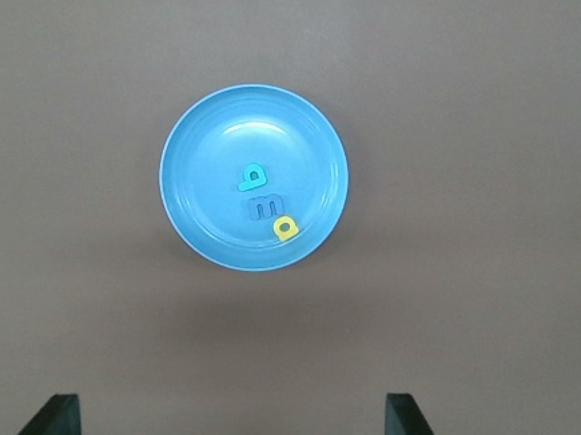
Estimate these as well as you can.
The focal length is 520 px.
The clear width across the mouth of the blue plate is 184 mm.
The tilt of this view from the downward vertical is 11°.
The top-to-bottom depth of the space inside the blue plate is 17 mm.
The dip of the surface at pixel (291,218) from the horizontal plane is 7°.
